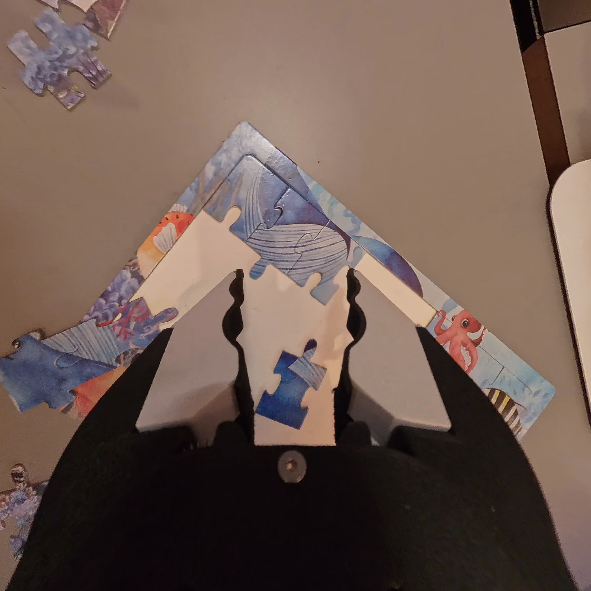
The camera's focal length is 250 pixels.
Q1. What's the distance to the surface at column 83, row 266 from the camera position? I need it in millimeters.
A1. I'd estimate 155 millimeters.

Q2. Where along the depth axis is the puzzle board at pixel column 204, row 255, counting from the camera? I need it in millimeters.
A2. Estimated at 162 millimeters.

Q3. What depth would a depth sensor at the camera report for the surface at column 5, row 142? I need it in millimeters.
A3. 146 millimeters, roughly.

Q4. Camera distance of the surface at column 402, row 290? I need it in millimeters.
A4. 176 millimeters.

